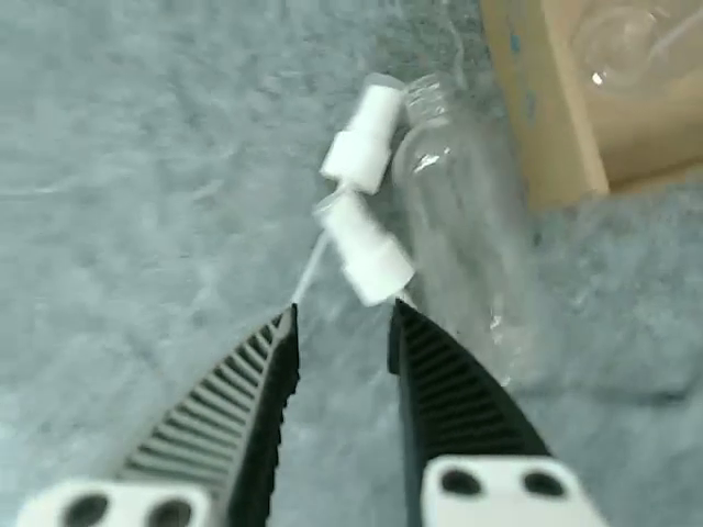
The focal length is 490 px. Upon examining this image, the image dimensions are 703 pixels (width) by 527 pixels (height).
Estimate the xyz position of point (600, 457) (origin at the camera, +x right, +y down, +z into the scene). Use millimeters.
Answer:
(100, 78, 200)

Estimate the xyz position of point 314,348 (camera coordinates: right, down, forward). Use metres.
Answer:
(-0.015, 0.034, 0.202)

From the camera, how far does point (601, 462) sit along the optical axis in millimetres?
200

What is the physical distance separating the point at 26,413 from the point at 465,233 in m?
0.19

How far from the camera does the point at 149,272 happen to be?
204 mm

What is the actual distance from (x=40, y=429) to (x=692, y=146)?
0.29m

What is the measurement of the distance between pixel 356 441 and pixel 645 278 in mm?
134

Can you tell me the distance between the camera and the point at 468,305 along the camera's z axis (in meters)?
0.20

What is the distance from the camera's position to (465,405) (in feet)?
0.30

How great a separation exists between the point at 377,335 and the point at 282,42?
12.9cm

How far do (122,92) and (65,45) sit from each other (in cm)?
3.3

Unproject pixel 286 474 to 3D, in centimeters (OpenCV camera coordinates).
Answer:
(-2.6, 8.5, 20.0)

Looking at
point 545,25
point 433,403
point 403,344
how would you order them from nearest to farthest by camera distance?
1. point 433,403
2. point 403,344
3. point 545,25

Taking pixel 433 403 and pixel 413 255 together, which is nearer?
pixel 433 403

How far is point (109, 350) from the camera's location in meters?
0.20

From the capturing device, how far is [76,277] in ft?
0.67

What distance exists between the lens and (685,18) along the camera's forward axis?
0.21 m

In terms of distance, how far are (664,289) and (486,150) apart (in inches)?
3.57

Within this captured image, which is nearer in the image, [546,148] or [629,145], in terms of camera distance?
[546,148]

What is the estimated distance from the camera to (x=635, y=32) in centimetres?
20.6

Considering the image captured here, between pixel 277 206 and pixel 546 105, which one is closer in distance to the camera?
pixel 546 105

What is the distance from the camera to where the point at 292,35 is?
21.0cm

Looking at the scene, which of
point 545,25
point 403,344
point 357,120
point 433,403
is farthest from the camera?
point 357,120
